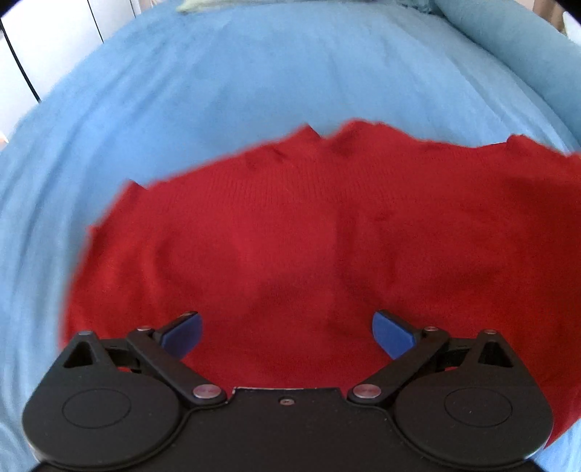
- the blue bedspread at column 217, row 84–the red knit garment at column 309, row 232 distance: 25 centimeters.
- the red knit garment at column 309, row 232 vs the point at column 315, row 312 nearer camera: The point at column 315, row 312.
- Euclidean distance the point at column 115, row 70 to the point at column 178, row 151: 39 centimeters.
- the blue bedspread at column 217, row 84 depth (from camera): 29 centimeters.
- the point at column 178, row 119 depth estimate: 26 centimeters.
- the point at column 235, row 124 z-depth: 24 centimeters.
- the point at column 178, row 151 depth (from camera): 23 centimeters.
